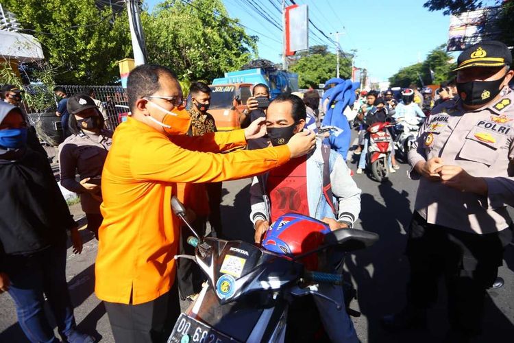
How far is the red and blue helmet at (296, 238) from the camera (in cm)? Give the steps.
Endpoints: (262, 238), (319, 265)
Real span ≈ 30.1 cm
Span in pixels = √((319 − 262)² + (265 − 238)²) = 63 px
Focal length ≈ 280 px
Depth = focal length × real span / span in pixels = 280 × 30.1 / 63 = 133.8 cm
